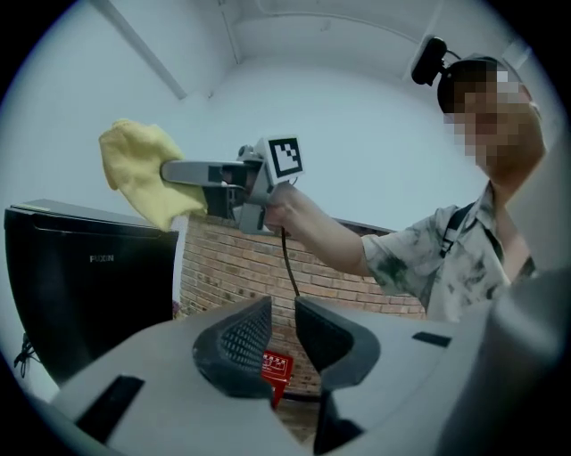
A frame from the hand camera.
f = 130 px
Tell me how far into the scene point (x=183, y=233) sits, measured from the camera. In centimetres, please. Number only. 83.5
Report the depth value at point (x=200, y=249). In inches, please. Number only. 32.8
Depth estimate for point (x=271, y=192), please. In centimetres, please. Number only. 18.1
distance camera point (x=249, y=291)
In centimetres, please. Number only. 76.9
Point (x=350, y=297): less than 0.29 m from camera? no
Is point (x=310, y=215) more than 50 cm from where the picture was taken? no
